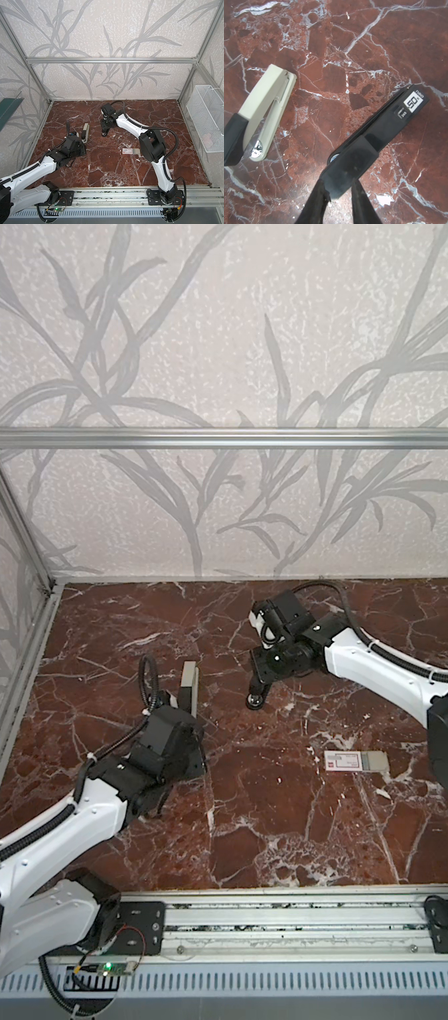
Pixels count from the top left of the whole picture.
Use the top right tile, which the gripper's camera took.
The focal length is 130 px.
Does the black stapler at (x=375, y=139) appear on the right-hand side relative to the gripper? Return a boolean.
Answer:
true
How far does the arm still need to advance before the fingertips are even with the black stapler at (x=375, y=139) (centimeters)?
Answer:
Still 4.2 cm.
